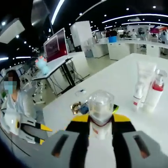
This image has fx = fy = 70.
Work out how far the white tube @ (142, 81) is from the camera's viewpoint. Measure in millimeters. Digits only.

158

Not the pixel distance, the real one: how far is the white bottle @ (100, 108) from the white tube @ (142, 81), in millimeters? Digits only.

167

How far away from the viewer does the white bottle @ (100, 108) sit, in millimeters? Digits only.

84

How much further away from here is the spot at pixel (91, 22) than the spot at pixel (99, 110), in millimeters? Digits only.

3838

What is the direct line distance between the spray bottle @ (154, 94) and the spot at pixel (95, 76), in millimeters? Digits only.

433

Please determine how far apart the spot at pixel (88, 29) and the spot at pixel (99, 110) are. Measure in millimeters. Digits only.

5020

Find the real distance, not the image one, between the spot at pixel (125, 57) and the spot at pixel (146, 33). Measure in millimeters. Digits only.

4747

